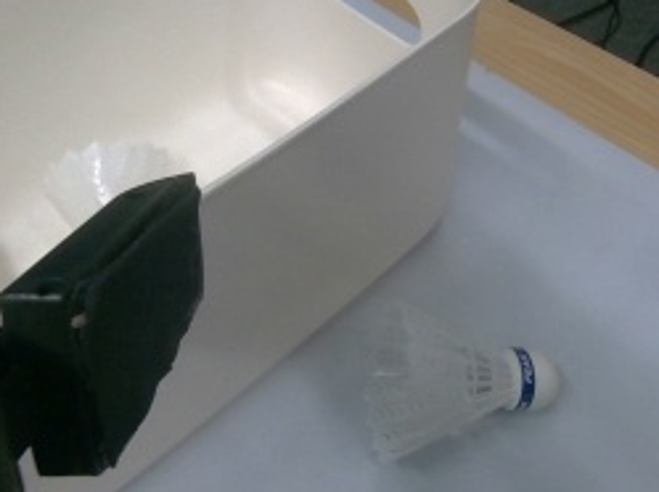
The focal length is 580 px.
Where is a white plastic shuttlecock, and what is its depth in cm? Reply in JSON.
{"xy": [101, 170], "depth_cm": 26.9}
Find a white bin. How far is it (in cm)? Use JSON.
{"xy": [120, 17], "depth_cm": 29.7}
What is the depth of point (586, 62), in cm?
42.4
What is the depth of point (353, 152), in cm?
18.8
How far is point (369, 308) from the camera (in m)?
0.284
